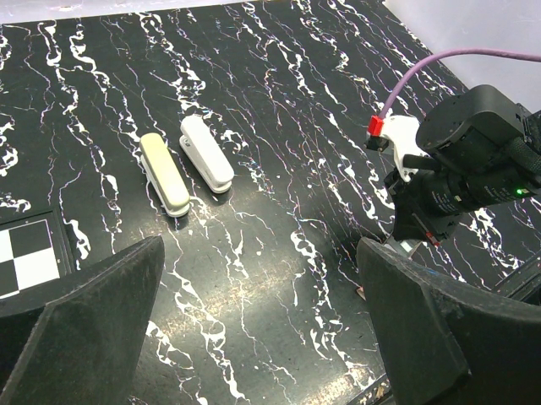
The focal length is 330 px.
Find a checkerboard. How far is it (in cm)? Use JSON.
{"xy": [29, 261], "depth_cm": 33.8}
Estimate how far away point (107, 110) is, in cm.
48.0
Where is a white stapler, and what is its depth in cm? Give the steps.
Location: (198, 143)
Edge pixels: (184, 119), (226, 190)
Size in the image = sqrt((226 - 184)^2 + (190 - 119)^2) = 82 px
Real size ≈ 11.0 cm
Distance = focal length * real size / size in the image = 330 * 11.0 / 82 = 44.3 cm
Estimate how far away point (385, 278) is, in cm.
11.5
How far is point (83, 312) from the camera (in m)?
0.08
